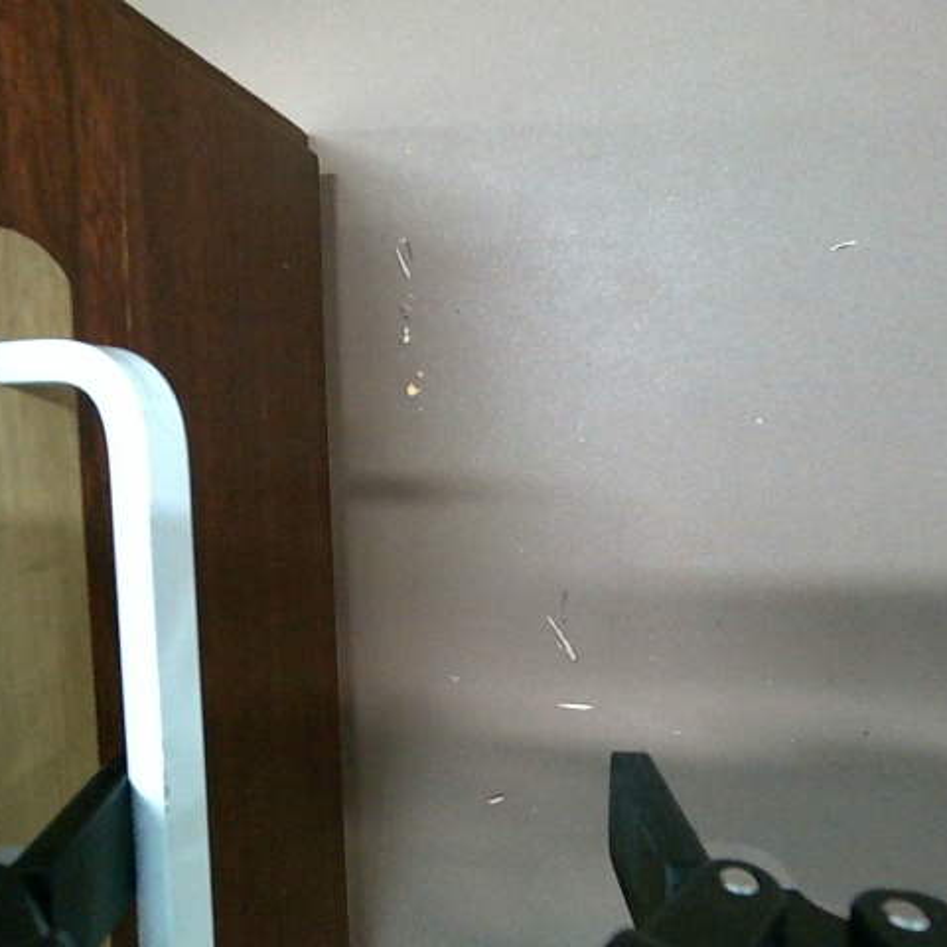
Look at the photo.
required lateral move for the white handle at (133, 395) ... left
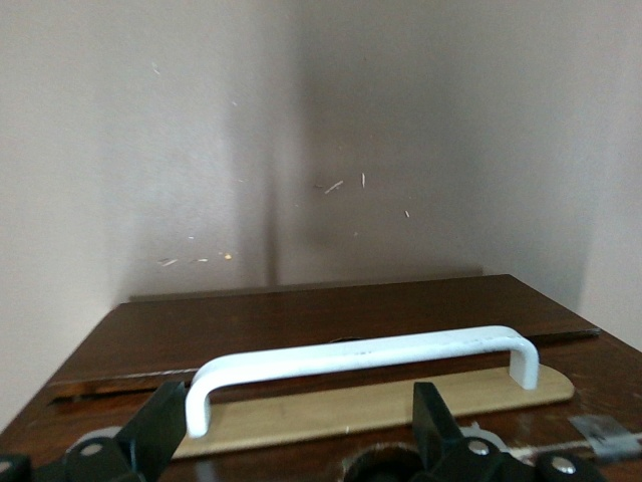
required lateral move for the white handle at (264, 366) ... left
